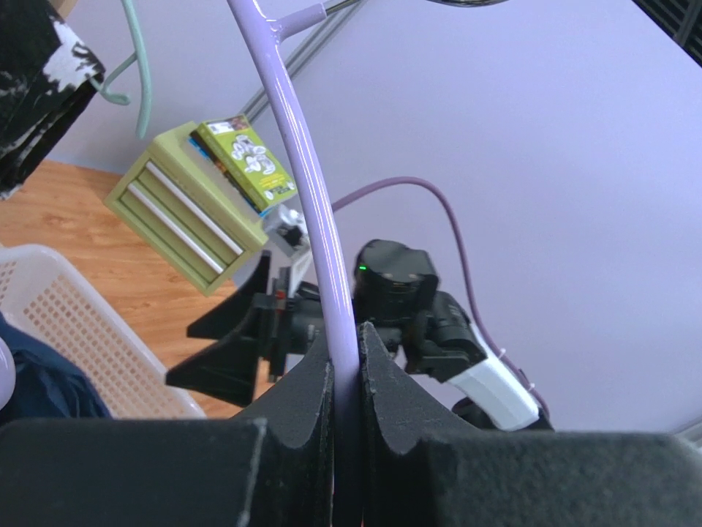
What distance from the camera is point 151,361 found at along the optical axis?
641 millimetres

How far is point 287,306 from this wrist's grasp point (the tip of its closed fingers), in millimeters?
274

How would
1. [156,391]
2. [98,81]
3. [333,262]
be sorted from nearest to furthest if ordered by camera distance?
[333,262] < [98,81] < [156,391]

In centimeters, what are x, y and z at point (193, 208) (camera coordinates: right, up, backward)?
(-30.3, 10.6, -91.3)

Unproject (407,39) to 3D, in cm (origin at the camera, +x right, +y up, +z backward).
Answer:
(11.3, 44.6, -94.9)

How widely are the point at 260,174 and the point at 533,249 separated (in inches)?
20.82

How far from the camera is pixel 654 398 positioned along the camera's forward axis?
77.0 cm

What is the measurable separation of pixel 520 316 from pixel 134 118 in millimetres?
839

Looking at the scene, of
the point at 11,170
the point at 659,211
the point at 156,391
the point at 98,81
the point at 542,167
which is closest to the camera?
the point at 98,81

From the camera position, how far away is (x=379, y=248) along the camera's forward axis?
0.42 meters

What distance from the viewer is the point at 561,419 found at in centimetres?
83.2

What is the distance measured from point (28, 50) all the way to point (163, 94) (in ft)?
1.72

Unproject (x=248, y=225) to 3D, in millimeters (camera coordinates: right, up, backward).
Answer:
(-196, 74, -915)

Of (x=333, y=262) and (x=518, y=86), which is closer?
(x=333, y=262)

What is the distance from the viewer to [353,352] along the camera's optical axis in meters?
0.11

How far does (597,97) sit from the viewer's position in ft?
2.63

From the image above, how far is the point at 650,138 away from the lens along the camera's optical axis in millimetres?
768

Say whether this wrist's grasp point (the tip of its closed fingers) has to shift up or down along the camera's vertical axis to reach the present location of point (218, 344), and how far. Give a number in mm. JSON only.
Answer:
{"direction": "down", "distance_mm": 49}

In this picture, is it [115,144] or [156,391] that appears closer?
[156,391]

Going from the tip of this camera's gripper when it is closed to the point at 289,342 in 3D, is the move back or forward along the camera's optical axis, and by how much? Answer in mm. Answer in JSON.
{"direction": "forward", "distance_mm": 271}

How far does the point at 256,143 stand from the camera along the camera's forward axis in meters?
0.97

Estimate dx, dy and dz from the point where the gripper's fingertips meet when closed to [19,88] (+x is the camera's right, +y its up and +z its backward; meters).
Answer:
(-0.311, 0.184, -0.294)

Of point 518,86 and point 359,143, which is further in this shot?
point 359,143

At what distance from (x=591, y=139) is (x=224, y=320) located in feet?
2.24

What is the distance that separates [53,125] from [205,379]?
1.121 ft

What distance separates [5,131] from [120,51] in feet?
1.39

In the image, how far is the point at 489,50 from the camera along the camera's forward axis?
0.88m
